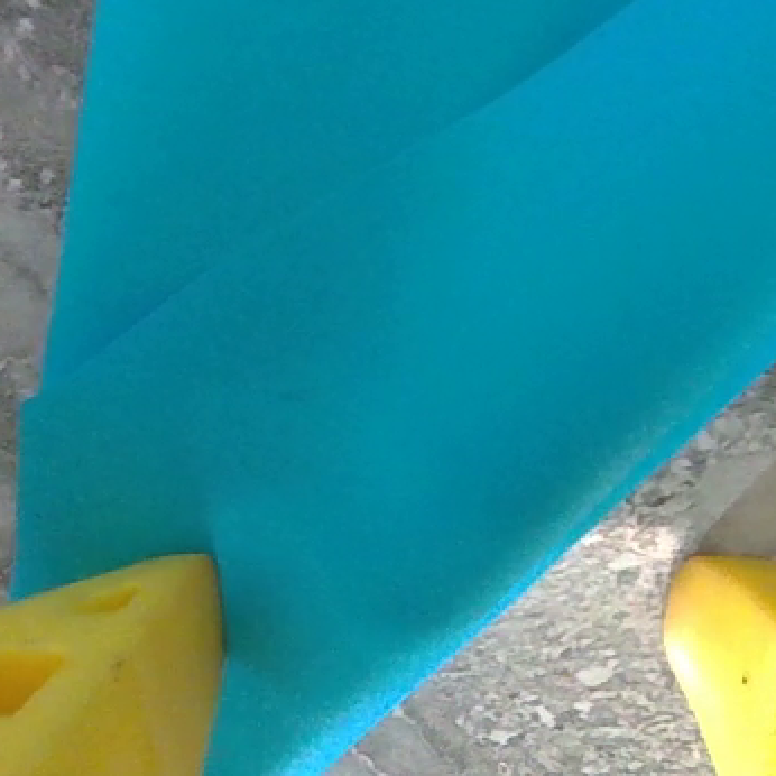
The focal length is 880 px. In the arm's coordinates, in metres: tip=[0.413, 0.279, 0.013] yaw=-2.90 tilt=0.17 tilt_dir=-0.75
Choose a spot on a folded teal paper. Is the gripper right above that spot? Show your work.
Folded teal paper: at (478, 218)
Spot straight below the gripper: (468, 592)
Gap right in the picture ≈ 0.002 m
Gap up in the picture ≈ 0.043 m
Picture right, in the arm's axes = (cos(yaw), sin(yaw)) = (cos(-2.90), sin(-2.90)) = (-0.971, -0.239)
Picture up, in the arm's axes = (-sin(yaw), cos(yaw)) = (0.239, -0.971)
Move = gap right × picture right + gap up × picture up = 0.002 × (-0.971, -0.239) + 0.043 × (0.239, -0.971) = (0.008, -0.042) m
New position = tip + move = (0.413, 0.279) + (0.008, -0.042) = (0.421, 0.237) m
Distance to move = √(0.008² + (-0.042)²) = 0.043 m
Lined up (within 0.02 m)? 0.043 ≥ 0.02, so no
